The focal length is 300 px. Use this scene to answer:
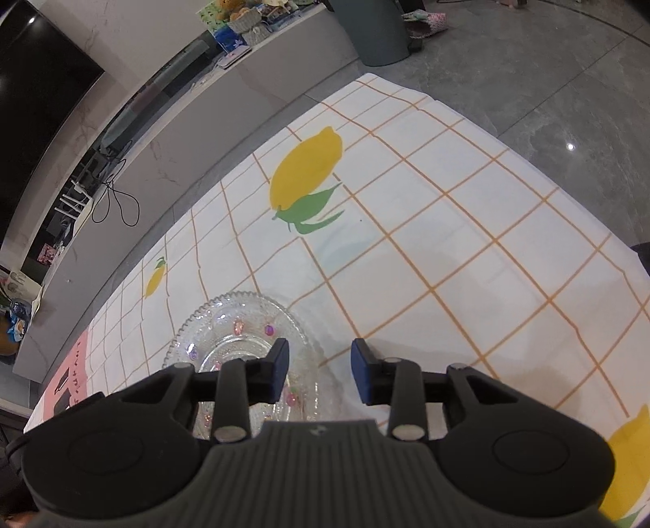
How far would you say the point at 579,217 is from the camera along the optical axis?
127 millimetres

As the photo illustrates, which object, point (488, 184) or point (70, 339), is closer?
point (488, 184)

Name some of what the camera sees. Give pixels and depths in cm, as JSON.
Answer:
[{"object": "plate", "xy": [240, 337], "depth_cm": 18.4}]

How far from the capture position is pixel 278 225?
0.23 metres

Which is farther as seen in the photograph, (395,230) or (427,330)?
(395,230)

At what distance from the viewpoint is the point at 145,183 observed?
1.11m

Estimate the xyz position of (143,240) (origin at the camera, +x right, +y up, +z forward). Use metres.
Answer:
(-0.816, 0.167, 1.256)

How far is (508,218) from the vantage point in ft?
0.49

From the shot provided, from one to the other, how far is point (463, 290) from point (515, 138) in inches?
27.68

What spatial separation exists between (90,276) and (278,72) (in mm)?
1319

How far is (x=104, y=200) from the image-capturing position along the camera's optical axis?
3.462 ft

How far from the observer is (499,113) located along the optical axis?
2.100 feet

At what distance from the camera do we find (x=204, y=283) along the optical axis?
24.7 cm

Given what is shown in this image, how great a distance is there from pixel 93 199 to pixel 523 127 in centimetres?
166.6

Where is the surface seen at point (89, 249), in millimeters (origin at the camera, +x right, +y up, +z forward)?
(-1094, 124, 1162)

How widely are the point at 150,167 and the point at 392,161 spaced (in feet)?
3.96

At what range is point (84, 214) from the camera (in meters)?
1.12

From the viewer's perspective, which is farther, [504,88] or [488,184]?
[504,88]
